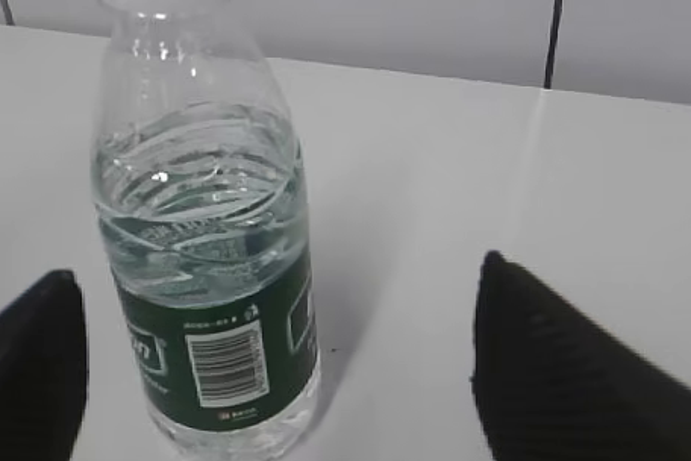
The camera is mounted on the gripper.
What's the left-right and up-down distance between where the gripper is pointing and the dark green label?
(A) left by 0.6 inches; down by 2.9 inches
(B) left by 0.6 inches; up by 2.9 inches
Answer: (A)
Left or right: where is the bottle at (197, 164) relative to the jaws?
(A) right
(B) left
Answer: (B)
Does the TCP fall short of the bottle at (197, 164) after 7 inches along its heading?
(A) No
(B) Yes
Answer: (A)
